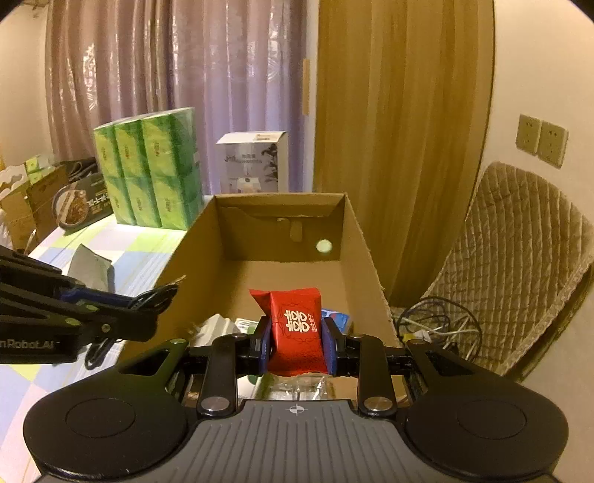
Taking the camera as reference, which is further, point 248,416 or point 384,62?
point 384,62

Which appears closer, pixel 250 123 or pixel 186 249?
pixel 186 249

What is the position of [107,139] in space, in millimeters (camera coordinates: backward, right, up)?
(-483, -425, 267)

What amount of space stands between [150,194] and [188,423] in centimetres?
60.8

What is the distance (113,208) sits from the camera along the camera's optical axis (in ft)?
1.963

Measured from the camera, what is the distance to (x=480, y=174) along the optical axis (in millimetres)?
673

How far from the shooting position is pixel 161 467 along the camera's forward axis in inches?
1.37

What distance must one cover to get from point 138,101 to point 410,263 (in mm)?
1598

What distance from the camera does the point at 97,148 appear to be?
502mm

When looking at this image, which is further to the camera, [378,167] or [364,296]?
[378,167]

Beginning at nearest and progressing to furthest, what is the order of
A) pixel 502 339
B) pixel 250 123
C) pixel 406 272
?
pixel 502 339
pixel 406 272
pixel 250 123

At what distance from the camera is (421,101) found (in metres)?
0.583

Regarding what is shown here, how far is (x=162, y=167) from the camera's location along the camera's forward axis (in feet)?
1.656

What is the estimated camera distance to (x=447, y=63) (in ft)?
1.681

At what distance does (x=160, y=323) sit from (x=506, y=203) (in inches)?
27.77

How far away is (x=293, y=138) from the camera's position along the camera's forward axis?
1406mm

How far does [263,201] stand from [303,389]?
0.278m

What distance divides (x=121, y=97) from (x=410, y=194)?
1611 millimetres

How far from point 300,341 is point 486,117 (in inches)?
32.78

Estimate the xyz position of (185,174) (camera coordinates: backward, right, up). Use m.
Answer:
(-0.530, -0.227, 0.172)

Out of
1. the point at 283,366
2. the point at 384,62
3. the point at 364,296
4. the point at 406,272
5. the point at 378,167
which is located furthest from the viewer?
the point at 406,272

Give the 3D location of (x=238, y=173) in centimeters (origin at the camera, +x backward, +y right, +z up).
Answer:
(-56.4, -12.0, 17.8)

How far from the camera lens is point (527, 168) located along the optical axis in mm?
464
